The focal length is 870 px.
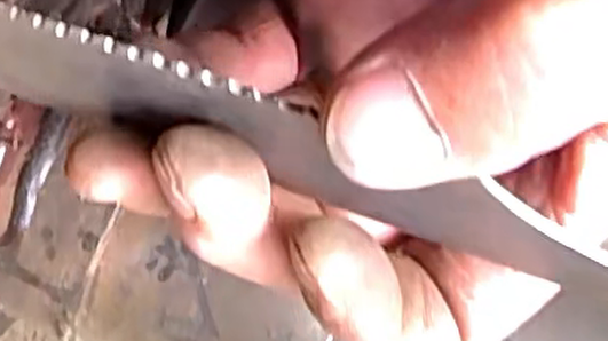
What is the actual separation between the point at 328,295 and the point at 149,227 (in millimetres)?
87

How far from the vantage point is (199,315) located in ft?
0.740

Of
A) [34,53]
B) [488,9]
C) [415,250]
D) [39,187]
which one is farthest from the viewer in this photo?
[39,187]

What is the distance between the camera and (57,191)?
0.717 feet

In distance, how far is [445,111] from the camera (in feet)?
0.388

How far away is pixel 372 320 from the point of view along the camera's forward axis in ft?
0.498

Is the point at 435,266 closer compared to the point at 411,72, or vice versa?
the point at 411,72

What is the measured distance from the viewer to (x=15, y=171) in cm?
21.8

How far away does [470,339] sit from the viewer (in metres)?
0.165

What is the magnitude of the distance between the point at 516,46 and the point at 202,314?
136mm

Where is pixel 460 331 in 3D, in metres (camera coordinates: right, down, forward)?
(0.029, 0.029, 0.164)

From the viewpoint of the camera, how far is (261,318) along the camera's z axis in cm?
22.3

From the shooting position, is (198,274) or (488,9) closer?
(488,9)

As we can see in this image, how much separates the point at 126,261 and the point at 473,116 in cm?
13.1

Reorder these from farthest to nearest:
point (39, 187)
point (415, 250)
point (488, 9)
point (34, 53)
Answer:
point (39, 187), point (415, 250), point (34, 53), point (488, 9)

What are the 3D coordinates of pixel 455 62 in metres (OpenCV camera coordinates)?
(0.020, -0.014, 0.116)

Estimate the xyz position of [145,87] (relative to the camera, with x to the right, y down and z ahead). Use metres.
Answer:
(-0.026, -0.014, 0.143)

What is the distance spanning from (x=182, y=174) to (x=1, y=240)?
0.349ft

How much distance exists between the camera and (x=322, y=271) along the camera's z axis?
0.146 meters

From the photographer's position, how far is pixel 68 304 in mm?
228

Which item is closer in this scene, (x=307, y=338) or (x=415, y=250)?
(x=415, y=250)

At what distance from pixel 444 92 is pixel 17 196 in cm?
13.8
